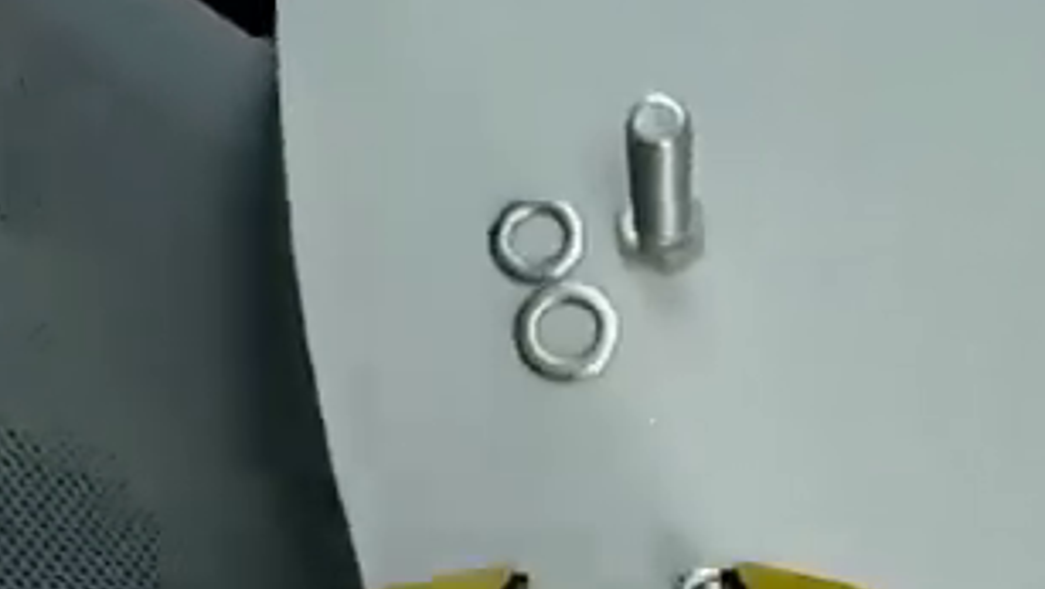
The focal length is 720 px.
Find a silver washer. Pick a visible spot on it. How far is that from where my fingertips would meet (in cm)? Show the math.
Where the fingertips would meet: pixel (652, 553), depth ≈ 12.8 cm
Silver washer: pixel (553, 365), depth ≈ 24.7 cm
Ahead = object depth - fingertip depth = 24.7 - 12.8 = 11.9 cm
Right of the fingertips ≈ -2.5 cm
Down from the fingertips ≈ -1.8 cm
Straight-line distance = √(ahead² + right² + down²) = √(11.9² + (-2.5)² + (-1.8)²) = 12.3 cm
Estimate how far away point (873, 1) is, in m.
0.319
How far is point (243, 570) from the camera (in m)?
0.217
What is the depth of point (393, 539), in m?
0.225
